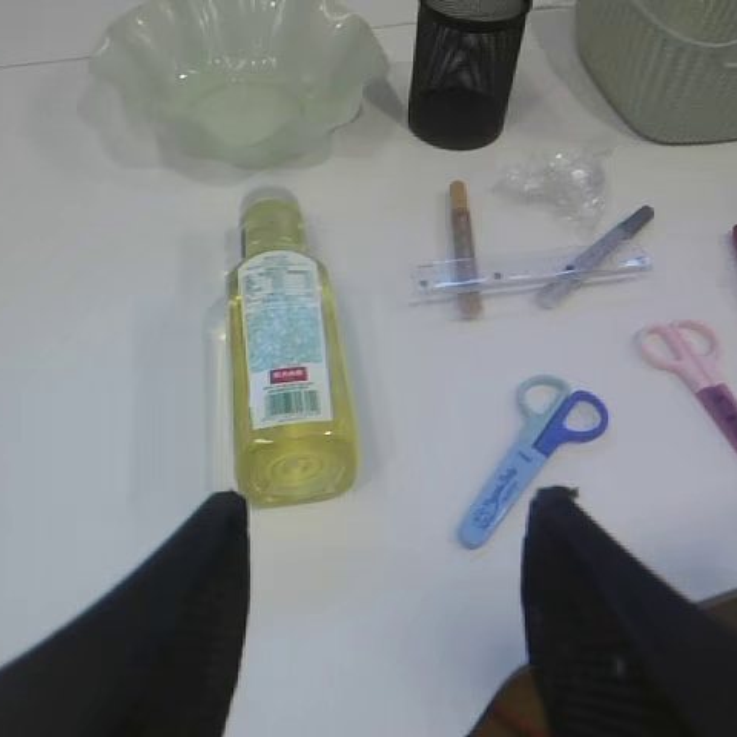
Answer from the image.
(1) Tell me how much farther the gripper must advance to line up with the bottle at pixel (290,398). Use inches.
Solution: 8.9 inches
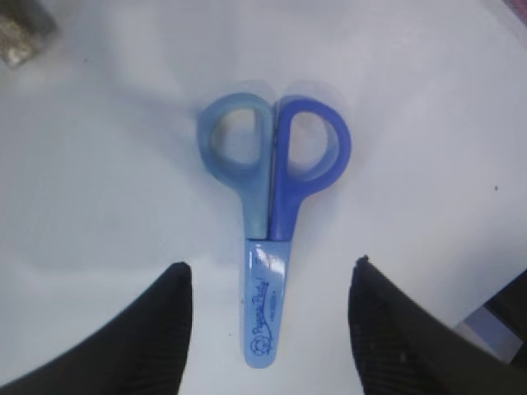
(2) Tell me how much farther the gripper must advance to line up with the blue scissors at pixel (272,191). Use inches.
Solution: 1.4 inches
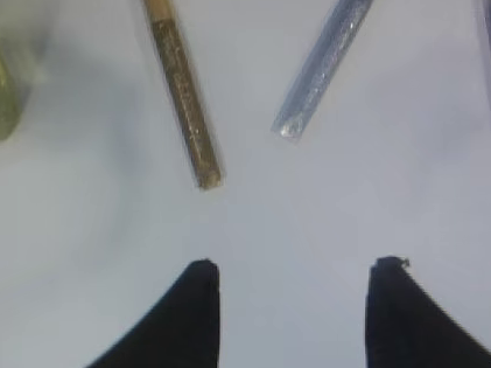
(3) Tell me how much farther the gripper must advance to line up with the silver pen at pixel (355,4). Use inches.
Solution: 9.7 inches
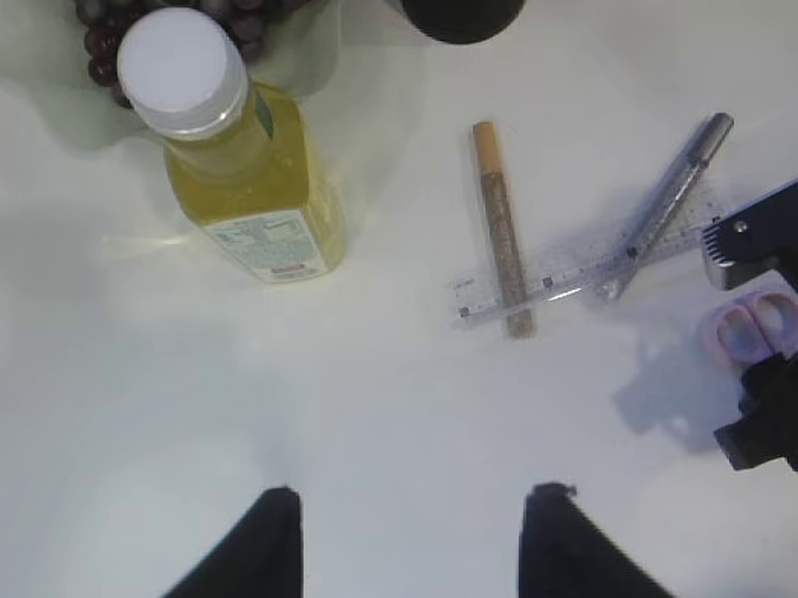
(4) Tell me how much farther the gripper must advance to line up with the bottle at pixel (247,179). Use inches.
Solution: 8.0 inches
